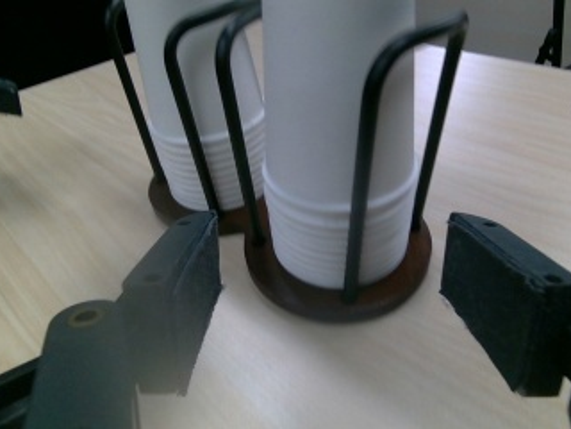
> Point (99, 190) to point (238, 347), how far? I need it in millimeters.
185mm
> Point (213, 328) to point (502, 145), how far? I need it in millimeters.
261mm
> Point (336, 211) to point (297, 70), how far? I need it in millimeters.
60mm
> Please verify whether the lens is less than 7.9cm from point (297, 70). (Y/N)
N
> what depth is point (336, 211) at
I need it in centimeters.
16.6cm
